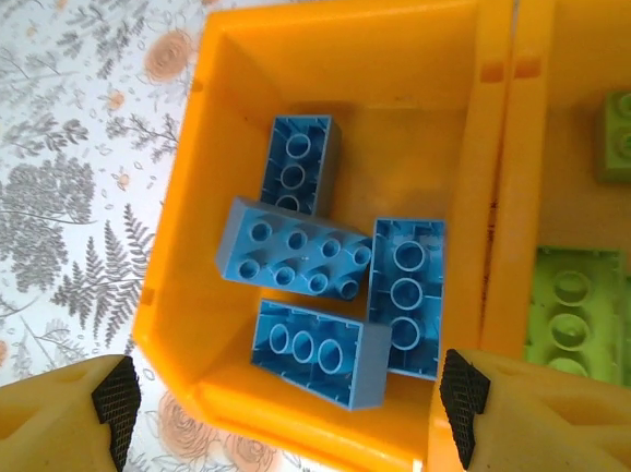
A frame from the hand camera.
**Say whether the arm needs to shift left or right to align with the orange-yellow container at (178, 221).
(1) right
(2) left**
(2)

**How much distance separates the camera from the orange-yellow container at (178, 221)?
(1) 3 inches
(2) 7 inches**
(2)

